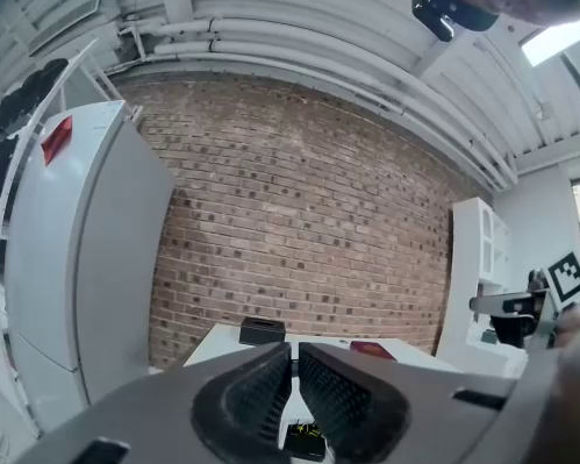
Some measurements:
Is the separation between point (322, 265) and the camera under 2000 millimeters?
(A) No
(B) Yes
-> B
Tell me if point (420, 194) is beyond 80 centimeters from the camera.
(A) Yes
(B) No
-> A
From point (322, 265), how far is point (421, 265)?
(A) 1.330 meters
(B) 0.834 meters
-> B
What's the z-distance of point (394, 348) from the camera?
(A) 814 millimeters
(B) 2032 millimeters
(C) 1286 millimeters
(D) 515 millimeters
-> A
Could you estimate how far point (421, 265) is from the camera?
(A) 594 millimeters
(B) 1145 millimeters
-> B
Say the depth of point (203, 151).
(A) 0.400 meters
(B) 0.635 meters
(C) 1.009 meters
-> C
